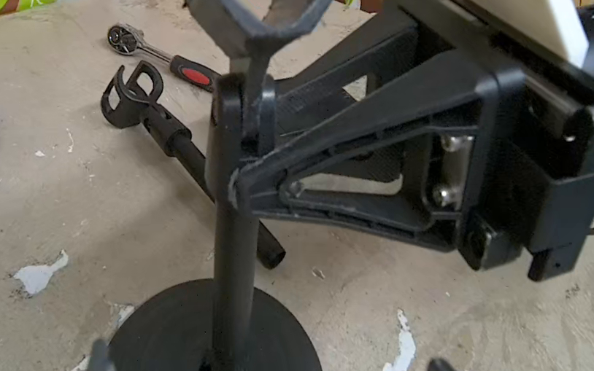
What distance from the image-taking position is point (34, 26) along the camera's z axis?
0.51 meters

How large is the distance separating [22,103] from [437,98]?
388 mm

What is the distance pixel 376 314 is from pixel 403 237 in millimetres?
152

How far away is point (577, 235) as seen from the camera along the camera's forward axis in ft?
0.51

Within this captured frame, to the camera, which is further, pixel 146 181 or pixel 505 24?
pixel 146 181

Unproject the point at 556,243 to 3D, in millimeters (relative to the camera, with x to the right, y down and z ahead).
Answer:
(78, 15, 156)

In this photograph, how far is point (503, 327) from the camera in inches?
12.77

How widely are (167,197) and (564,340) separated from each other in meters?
0.27

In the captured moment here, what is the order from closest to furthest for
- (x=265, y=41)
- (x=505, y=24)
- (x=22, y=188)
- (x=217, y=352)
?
(x=265, y=41), (x=505, y=24), (x=217, y=352), (x=22, y=188)

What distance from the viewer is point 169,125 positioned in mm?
360

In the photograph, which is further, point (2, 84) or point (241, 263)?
point (2, 84)

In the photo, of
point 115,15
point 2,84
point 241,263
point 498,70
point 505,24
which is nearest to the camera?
point 498,70

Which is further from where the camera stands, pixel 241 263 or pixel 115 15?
pixel 115 15

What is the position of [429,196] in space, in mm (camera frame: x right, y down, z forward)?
(44, 2, 171)

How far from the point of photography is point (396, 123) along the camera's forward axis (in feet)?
0.48

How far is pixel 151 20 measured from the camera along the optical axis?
0.57 m

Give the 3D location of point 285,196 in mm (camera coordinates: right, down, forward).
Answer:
(-4, 2, 157)

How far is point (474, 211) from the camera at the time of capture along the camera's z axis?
168 millimetres

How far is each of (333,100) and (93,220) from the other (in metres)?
0.22

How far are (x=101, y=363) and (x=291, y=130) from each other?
0.10 m

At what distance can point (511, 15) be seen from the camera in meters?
0.16

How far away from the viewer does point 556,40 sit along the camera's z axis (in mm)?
145

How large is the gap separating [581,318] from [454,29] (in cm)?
25.6
